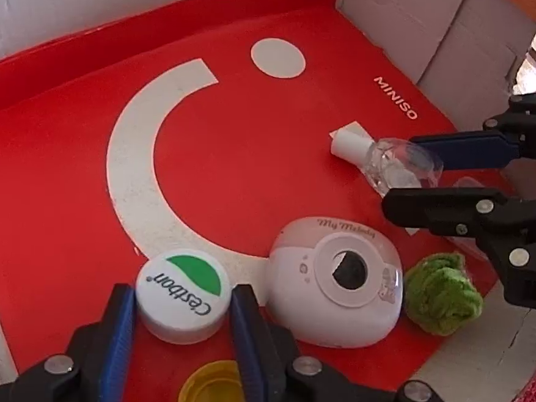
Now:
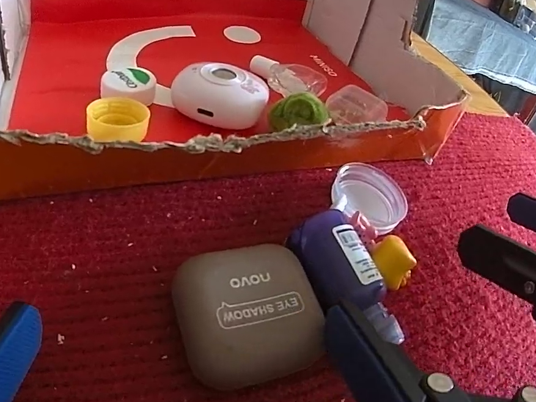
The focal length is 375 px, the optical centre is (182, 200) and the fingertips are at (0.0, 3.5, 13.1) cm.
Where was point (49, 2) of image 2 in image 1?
out of view
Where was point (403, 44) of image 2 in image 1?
[507, 84]
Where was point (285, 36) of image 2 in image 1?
[330, 45]
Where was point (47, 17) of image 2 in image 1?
out of view
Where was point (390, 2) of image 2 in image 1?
[492, 20]
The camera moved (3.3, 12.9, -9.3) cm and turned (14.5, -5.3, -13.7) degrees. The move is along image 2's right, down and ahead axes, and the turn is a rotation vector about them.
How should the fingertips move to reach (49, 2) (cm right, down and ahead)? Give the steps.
In image 1: out of view, so can't triangulate
Estimated depth ≈ 26.3 cm
Right of the camera ≈ -10.9 cm
Down from the camera ≈ -16.3 cm
Offset = (right, down, depth) - fingertips = (-10.9, -16.3, 26.3) - (0.0, 3.5, 13.1) = (-10.9, -19.8, 13.2) cm
Is that point where the fingertips would close? no
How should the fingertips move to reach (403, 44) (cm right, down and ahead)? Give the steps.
In image 1: (507, 84)
Lens distortion: too large to triangulate
Estimated depth ≈ 22.0 cm
Right of the camera ≈ 16.0 cm
Down from the camera ≈ -11.3 cm
Offset = (right, down, depth) - fingertips = (16.0, -11.3, 22.0) - (0.0, 3.5, 13.1) = (16.0, -14.8, 8.9) cm
Is that point where the fingertips would close? no
